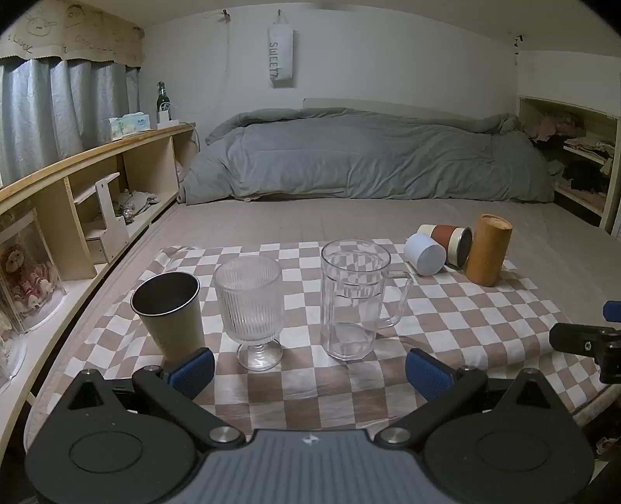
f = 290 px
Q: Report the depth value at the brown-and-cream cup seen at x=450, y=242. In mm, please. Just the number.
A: 493
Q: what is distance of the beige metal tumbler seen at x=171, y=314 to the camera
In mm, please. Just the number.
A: 268
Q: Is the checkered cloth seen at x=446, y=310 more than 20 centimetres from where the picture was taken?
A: yep
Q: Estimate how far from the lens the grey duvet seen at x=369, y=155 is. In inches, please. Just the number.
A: 43.6
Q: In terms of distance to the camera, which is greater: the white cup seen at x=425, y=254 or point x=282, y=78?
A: point x=282, y=78
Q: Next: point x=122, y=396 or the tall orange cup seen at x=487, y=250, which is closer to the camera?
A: point x=122, y=396
